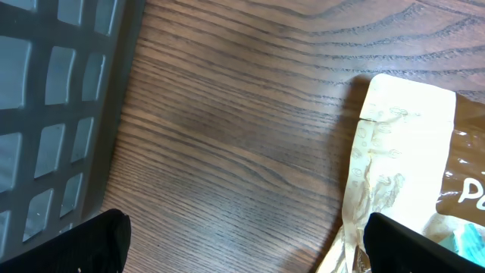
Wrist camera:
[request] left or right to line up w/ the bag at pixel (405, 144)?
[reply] right
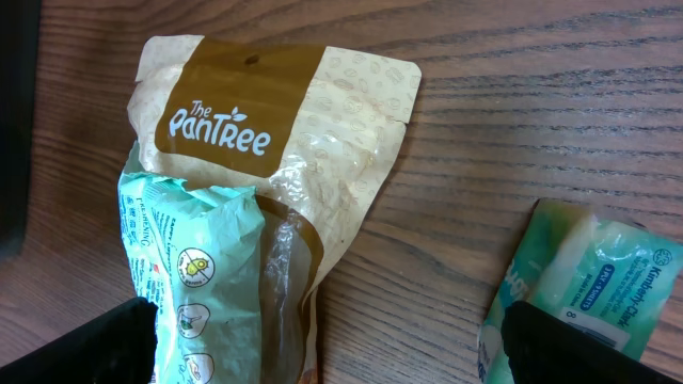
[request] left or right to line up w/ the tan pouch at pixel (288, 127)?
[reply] left
